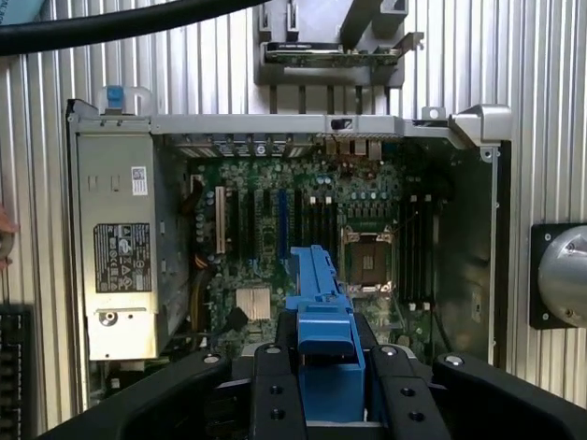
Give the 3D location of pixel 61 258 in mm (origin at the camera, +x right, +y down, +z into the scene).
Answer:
(-316, 52, 495)

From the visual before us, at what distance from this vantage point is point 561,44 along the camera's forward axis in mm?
531

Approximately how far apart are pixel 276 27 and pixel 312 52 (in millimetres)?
92

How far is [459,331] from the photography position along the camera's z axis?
0.443m

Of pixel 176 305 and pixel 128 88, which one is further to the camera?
pixel 176 305

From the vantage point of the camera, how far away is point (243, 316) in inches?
17.63

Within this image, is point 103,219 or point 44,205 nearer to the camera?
point 103,219

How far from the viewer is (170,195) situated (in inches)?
15.47

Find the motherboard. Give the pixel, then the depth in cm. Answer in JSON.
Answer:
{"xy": [303, 228], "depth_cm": 49.6}

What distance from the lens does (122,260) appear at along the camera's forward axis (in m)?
0.336

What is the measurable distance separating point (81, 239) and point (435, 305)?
43.9 cm

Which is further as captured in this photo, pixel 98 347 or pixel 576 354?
pixel 576 354

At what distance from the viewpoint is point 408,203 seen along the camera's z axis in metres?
0.504

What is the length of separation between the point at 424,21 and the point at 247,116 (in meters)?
0.342

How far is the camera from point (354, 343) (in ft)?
0.381

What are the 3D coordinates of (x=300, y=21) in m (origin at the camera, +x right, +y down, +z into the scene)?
(0.009, -0.265, 0.488)

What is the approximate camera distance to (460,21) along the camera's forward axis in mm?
517
